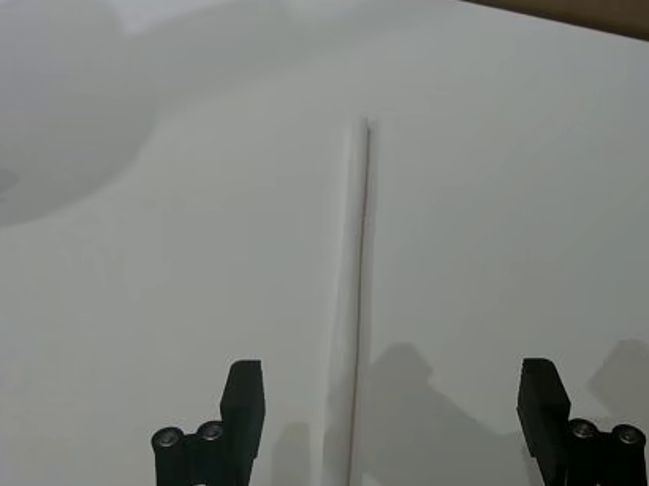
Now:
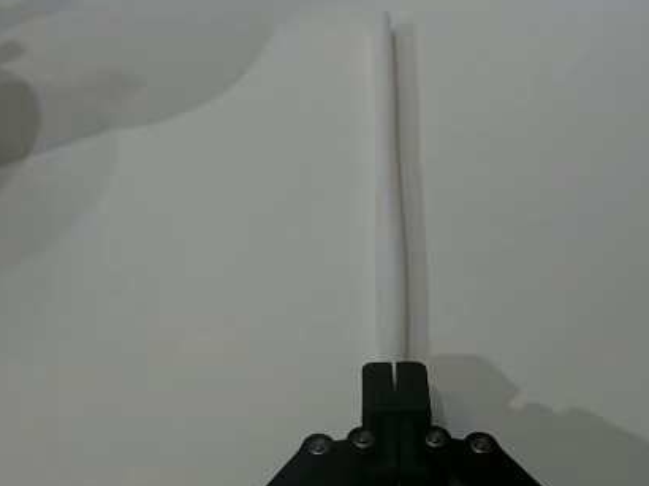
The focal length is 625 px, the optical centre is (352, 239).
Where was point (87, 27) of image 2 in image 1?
out of view
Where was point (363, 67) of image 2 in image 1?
[240, 159]
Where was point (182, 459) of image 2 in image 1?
out of view
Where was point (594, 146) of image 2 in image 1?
[444, 230]
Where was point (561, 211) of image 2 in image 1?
[415, 292]
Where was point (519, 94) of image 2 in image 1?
[381, 182]
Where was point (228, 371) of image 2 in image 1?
[109, 462]
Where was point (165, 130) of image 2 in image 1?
[49, 225]
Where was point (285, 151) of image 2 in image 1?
[166, 243]
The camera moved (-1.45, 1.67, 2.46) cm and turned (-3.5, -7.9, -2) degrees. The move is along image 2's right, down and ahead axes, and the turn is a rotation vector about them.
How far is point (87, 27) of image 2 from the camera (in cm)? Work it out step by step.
Same point in image 1: out of view, so can't triangulate
Depth by eye ≈ 28.0 cm
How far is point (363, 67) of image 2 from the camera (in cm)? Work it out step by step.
Same point in image 1: (240, 159)
Lens distortion: small
Without the rotation = (240, 159) rotated by (3.5, 7.9, 2) degrees = (330, 119)
Shift in y = 119 − 67 = 52 px
Pixels from centre = 119 − 239 = -120 px
Depth = (focal length × move down − pixels from centre × move ahead) / shift = (625 × 1.67 − (-120) × 2.46) / 52 = (1043.75 − (-295.2)) / 52 = 1338.95 / 52 = 25.7 cm
